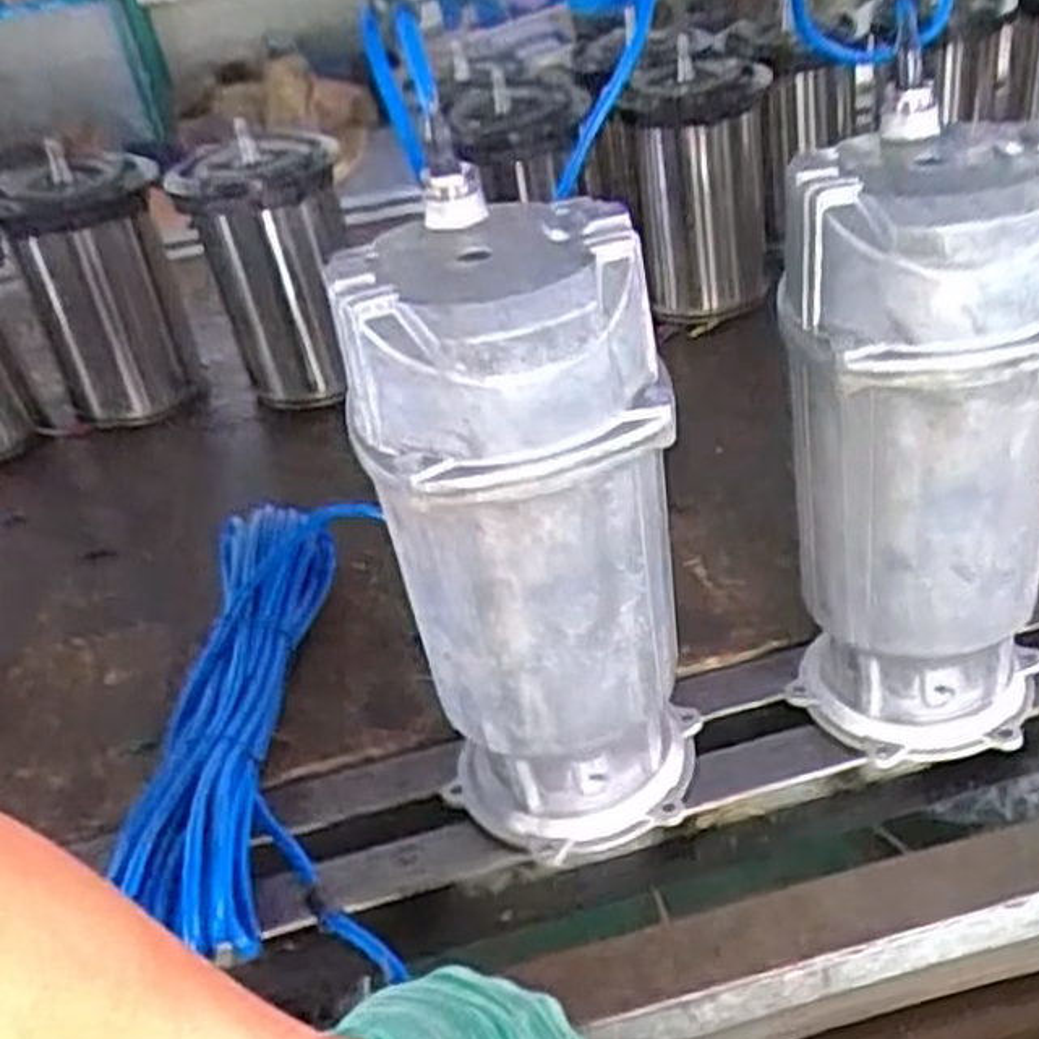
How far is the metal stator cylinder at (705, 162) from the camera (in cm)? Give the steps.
Opposite edges: (682, 31), (674, 325)
Physical span ≈ 25.6 cm
Span in pixels = √((682 − 674)² + (325 − 31)²) = 294 px
Focal length ≈ 1160 px
Depth = focal length × physical span / span in pixels = 1160 × 25.6 / 294 = 101.0 cm
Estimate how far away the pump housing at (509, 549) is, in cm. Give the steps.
Opposite edges: (458, 167), (612, 841)
Physical span ≈ 31.8 cm
Span in pixels = √((612 − 458)² + (841 − 167)²) = 691 px
Depth = focal length × physical span / span in pixels = 1160 × 31.8 / 691 = 53.4 cm
